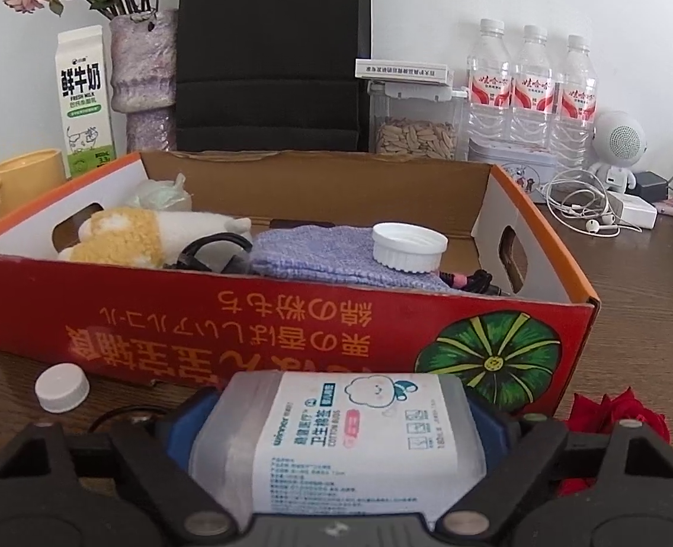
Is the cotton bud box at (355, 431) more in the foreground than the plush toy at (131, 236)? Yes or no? yes
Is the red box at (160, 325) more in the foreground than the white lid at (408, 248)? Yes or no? yes
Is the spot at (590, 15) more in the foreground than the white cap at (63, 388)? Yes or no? no
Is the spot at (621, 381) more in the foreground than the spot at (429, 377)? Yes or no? no
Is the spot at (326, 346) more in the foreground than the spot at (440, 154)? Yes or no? yes
